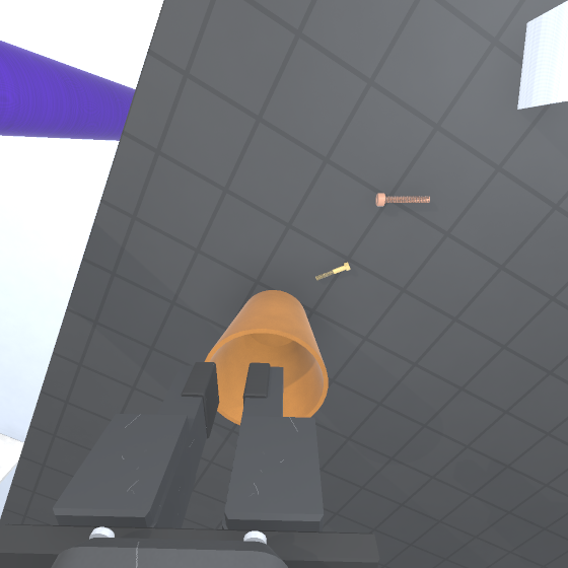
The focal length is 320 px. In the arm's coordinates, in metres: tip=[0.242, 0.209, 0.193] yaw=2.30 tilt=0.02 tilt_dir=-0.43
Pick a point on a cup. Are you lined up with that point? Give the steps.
Cup: at (272, 350)
Where the gripper would land: (265, 270)
Offset right in the picture ~ 0.006 m
Offset up in the picture ~ -0.074 m
Picture right, in the arm's axes = (cos(yaw), sin(yaw)) = (cos(2.30), sin(2.30)) = (-0.666, 0.746)
Picture up, in the arm's axes = (-sin(yaw), cos(yaw)) = (-0.746, -0.666)
Move = offset right * picture right + offset up * picture up = 0.006 * (-0.666, 0.746) + (-0.074) * (-0.746, -0.666) = (0.051, 0.054) m
Goal = tip + move = (0.242, 0.209) + (0.051, 0.054) = (0.293, 0.263) m
Distance to move = sqrt(0.051**2 + 0.054**2) = 0.074 m
Lined up (within 0.02 m)? 0.074 >= 0.02, so no
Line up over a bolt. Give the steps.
Bolt: at (334, 271)
Where the gripper would land: (265, 270)
Offset right in the picture ~ 0.059 m
Offset up in the picture ~ 0.003 m
Picture right, in the arm's axes = (cos(yaw), sin(yaw)) = (cos(2.30), sin(2.30)) = (-0.666, 0.746)
Picture up, in the arm's axes = (-sin(yaw), cos(yaw)) = (-0.746, -0.666)
Move = offset right * picture right + offset up * picture up = 0.059 * (-0.666, 0.746) + 0.003 * (-0.746, -0.666) = (-0.042, 0.042) m
Goal = tip + move = (0.242, 0.209) + (-0.042, 0.042) = (0.200, 0.251) m
Distance to move = sqrt((-0.042)**2 + 0.042**2) = 0.059 m
Lined up to begin with (within 0.02 m)? 0.059 >= 0.02, so no
